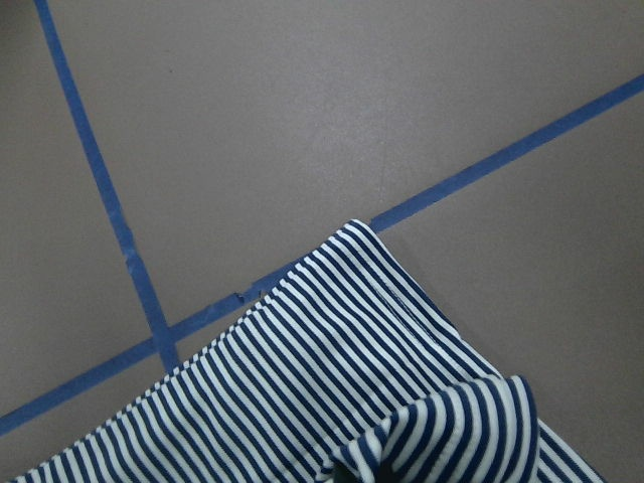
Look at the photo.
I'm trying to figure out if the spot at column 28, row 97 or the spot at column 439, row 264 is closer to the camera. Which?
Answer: The spot at column 439, row 264
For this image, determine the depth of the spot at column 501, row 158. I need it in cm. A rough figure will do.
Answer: 28 centimeters
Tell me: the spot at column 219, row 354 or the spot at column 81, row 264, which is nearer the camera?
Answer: The spot at column 219, row 354
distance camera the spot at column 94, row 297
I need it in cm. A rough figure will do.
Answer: 28 centimeters
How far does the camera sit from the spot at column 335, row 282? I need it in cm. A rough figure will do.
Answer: 26 centimeters
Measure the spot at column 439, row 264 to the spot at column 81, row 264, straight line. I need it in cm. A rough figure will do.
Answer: 22 centimeters
